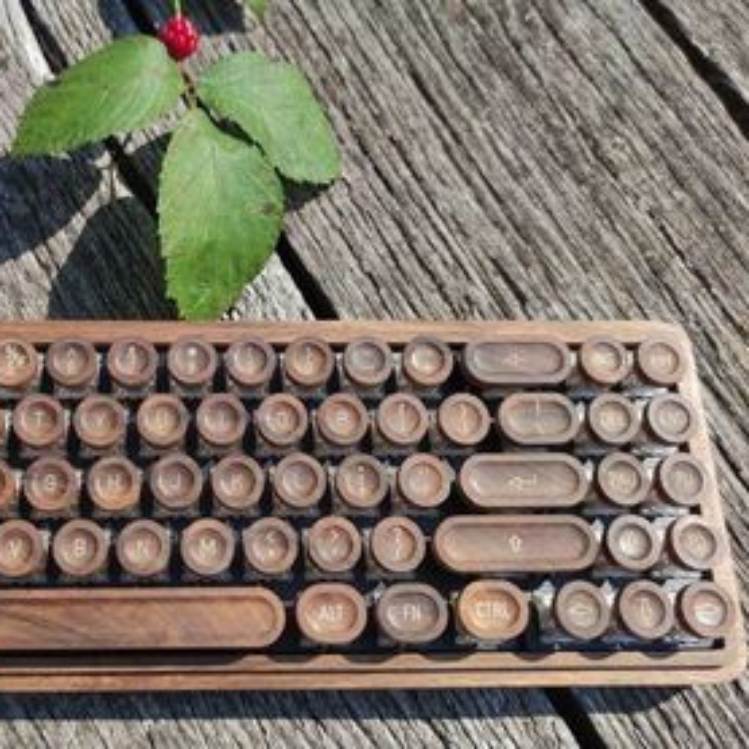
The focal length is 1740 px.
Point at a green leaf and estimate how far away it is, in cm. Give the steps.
Position in the image: (214, 216)
Opposite edges: (211, 319), (216, 127)
Size in the image = √((216 − 211)² + (319 − 127)²) = 192 px
Actual size ≈ 6.1 cm
Distance = focal length × actual size ÷ size in the image = 1740 × 6.1 ÷ 192 = 55.3 cm
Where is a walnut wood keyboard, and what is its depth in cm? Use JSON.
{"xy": [179, 510], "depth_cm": 51.1}
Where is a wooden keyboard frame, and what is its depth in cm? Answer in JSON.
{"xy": [195, 661], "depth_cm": 50.4}
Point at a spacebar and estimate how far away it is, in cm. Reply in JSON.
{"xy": [87, 621], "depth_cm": 49.9}
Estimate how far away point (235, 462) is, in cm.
51.7
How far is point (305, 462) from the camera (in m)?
0.518
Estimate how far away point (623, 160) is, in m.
0.596
